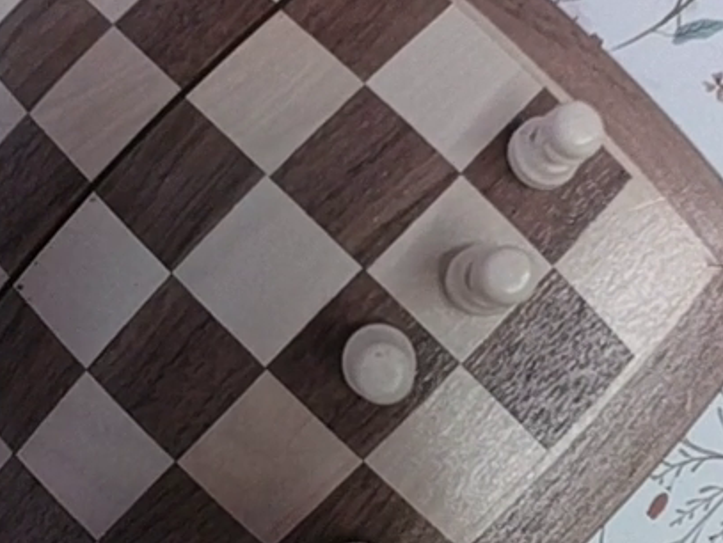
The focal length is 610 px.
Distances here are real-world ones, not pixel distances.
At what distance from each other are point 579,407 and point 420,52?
9.0cm

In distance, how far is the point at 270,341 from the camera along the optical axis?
13.0cm

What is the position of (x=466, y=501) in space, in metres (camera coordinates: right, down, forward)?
(0.024, 0.052, 0.129)

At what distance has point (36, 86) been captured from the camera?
0.133 meters

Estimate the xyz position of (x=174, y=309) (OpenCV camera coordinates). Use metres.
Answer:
(-0.041, 0.008, 0.130)

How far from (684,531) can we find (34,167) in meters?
0.207

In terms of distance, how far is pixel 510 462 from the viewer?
0.427 ft

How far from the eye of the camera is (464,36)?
135mm

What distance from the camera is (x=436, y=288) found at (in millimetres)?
132

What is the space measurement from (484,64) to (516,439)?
8.7cm

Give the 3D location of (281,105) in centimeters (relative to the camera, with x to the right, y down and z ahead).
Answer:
(-1.8, -3.8, 13.3)

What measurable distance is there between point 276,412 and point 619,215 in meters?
0.091

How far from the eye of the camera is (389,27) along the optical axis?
0.135 m

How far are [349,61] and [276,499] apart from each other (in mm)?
101

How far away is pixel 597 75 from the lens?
0.136 m

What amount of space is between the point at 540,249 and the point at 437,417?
44mm

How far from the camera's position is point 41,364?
0.421 ft

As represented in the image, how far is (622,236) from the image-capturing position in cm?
13.3
